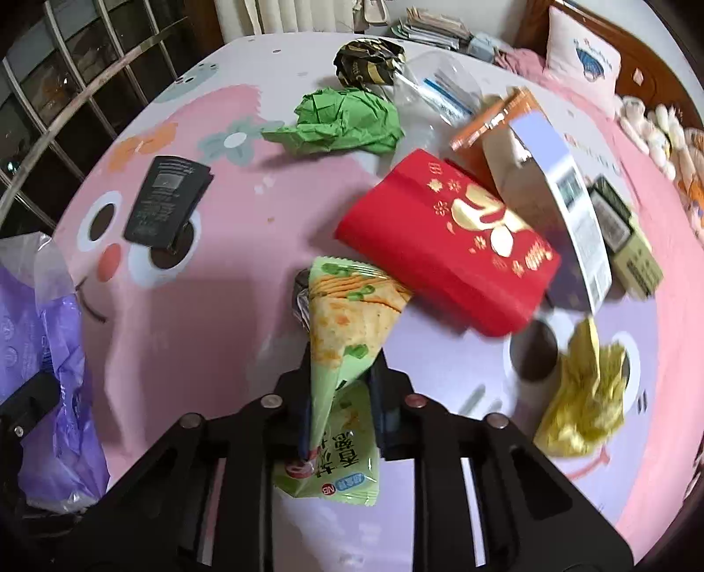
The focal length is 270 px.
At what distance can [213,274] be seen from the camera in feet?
0.495

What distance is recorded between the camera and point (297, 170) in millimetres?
180

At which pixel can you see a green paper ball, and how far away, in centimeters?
[343, 121], 14.2 centimeters

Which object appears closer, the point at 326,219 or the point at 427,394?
the point at 427,394

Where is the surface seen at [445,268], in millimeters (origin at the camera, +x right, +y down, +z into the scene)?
(39, -3, 103)

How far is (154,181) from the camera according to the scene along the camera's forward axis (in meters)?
0.160

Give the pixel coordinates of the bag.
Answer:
[57, 352]

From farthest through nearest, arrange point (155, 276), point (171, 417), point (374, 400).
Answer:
1. point (155, 276)
2. point (171, 417)
3. point (374, 400)

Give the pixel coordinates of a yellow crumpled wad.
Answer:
(581, 396)

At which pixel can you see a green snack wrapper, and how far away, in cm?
(348,317), 10.0 cm

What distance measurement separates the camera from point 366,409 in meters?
0.092

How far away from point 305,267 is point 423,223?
0.238 feet

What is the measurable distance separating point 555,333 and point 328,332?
0.145 m

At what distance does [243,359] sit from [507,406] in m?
0.146

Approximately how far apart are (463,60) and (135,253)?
18.18 inches

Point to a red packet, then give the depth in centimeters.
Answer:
(449, 247), 10.2 centimeters

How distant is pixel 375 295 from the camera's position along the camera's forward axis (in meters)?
0.111

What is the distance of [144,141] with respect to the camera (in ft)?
0.706

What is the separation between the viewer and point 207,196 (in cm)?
17.4

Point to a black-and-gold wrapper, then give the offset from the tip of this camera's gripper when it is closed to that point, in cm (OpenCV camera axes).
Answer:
(370, 59), offset (1.8, -21.0, 3.7)

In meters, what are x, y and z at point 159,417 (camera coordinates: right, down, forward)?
(-0.109, 0.083, 0.117)

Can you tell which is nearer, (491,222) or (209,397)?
(491,222)

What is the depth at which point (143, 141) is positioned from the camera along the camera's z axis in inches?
8.47
